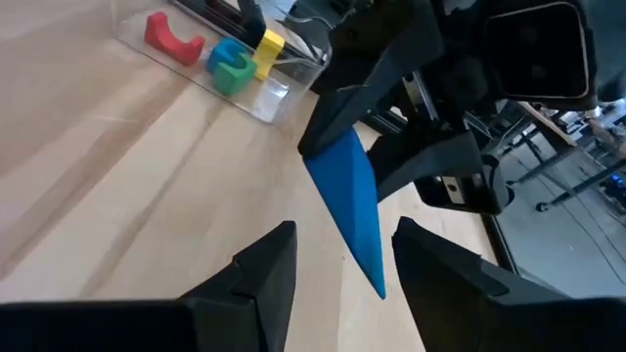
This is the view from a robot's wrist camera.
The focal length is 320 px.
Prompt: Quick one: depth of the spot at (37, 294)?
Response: Close to 191 mm.

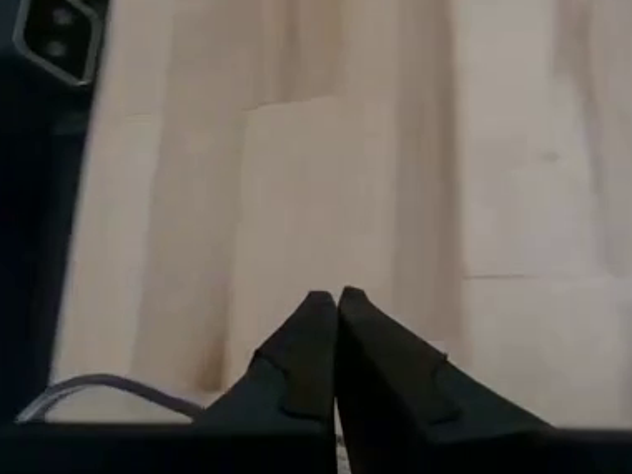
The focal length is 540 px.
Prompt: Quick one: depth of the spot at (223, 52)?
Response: Close to 244 mm.

